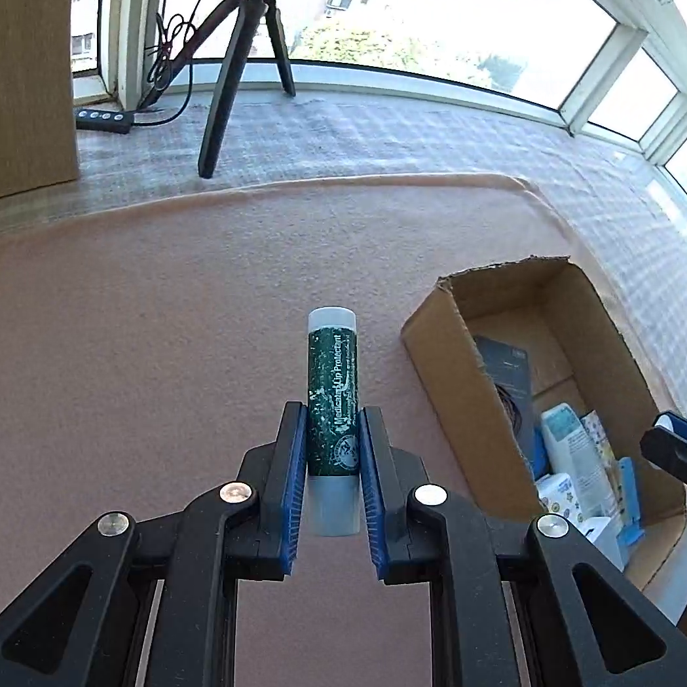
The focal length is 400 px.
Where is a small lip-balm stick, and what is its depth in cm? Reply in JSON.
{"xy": [331, 440], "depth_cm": 11.1}
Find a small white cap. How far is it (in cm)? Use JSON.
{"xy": [328, 315], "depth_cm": 12.8}
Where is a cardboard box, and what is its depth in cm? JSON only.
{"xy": [543, 307], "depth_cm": 33.8}
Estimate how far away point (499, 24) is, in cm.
50.5
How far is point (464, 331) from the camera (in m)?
0.221
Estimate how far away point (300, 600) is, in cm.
17.4
